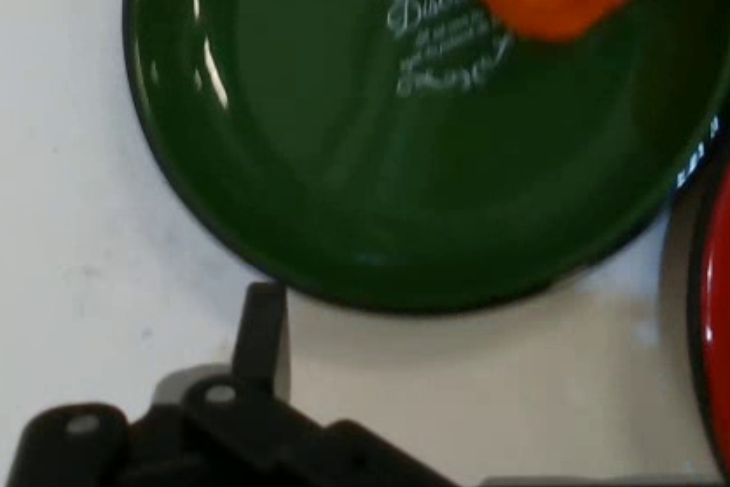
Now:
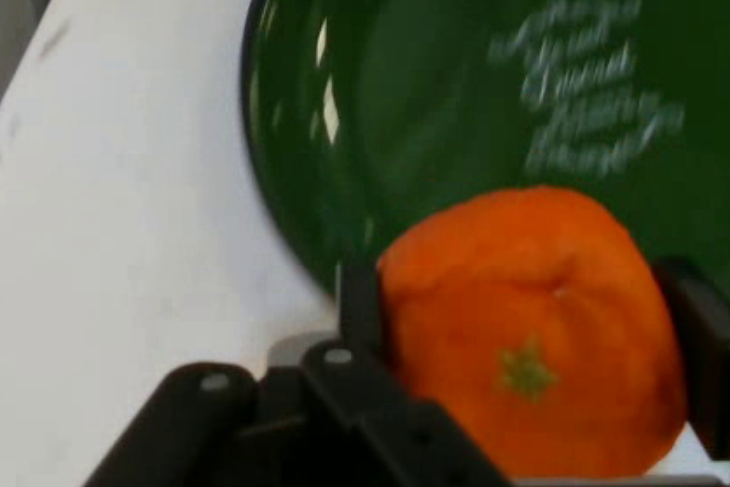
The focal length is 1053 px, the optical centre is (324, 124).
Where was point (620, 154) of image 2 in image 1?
[480, 67]
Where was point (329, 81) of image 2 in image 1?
[206, 37]
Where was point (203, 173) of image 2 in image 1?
[108, 136]
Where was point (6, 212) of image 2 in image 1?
out of view
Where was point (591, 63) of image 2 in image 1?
out of view
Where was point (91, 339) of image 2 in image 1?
[26, 302]
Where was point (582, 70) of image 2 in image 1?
out of view
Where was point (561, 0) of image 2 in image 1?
out of view
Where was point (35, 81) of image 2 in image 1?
out of view
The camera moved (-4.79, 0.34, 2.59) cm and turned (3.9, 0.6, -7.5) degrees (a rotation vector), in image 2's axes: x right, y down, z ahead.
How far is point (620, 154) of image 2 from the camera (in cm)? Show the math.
Match in image 1: (480, 67)
Lens distortion: small
Corrected for the turn = (480, 67) rotated by (-3.9, -0.6, 7.5) degrees = (470, 159)
Parallax in x = 470 - 620 = -150 px
Pixels from centre = 470 - 324 = 146 px
Depth = (focal length × move right - pixels from centre × move ahead) / parallax = (1053 × (-4.79) - 146 × 2.59) / (-150) = (-5043.87 - 378.14) / (-150) = -5422.01 / (-150) = 36.1 cm
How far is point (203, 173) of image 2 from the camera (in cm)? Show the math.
Match in image 1: (108, 136)
Lens distortion: small
Corrected for the turn = (108, 136) rotated by (-3.9, -0.6, 7.5) degrees = (92, 179)
Parallax in x = 92 - 203 = -111 px
Pixels from centre = 92 - 324 = -232 px
Depth = (focal length × move right - pixels from centre × move ahead) / parallax = (1053 × (-4.79) - (-232) × 2.59) / (-111) = (-5043.87 - (-600.88)) / (-111) = -4442.99 / (-111) = 40.0 cm
